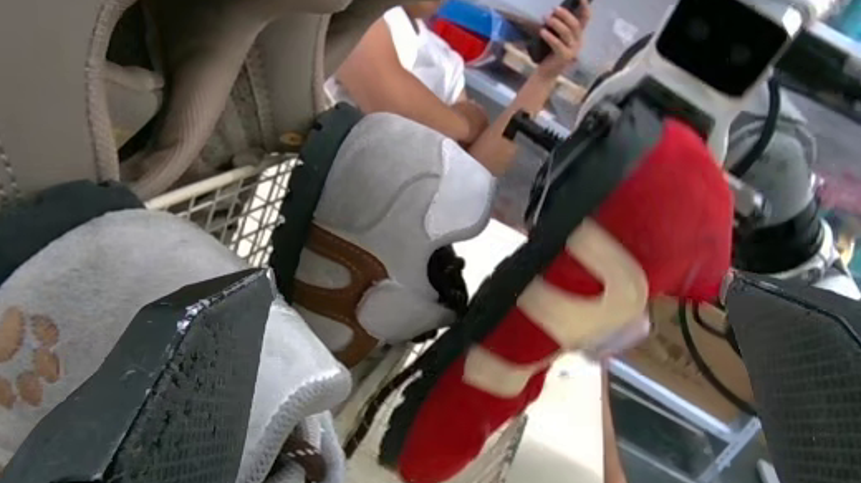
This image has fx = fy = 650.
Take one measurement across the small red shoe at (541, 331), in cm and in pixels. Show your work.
Actual size: about 15.1 cm
Endpoints: (399, 474), (713, 160)
Size in pixels = sqrt((713 - 399)^2 + (474 - 160)^2) = 444 px
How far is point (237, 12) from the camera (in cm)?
15.1
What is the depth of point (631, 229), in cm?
18.5
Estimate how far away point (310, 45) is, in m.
0.21
